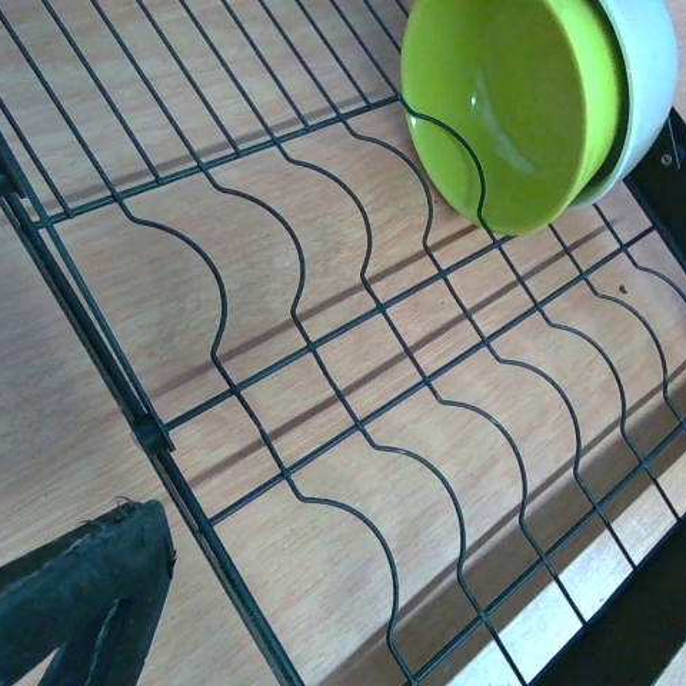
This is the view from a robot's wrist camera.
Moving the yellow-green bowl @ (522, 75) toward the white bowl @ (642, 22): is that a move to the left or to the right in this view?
right
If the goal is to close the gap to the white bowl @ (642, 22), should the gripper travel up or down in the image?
up
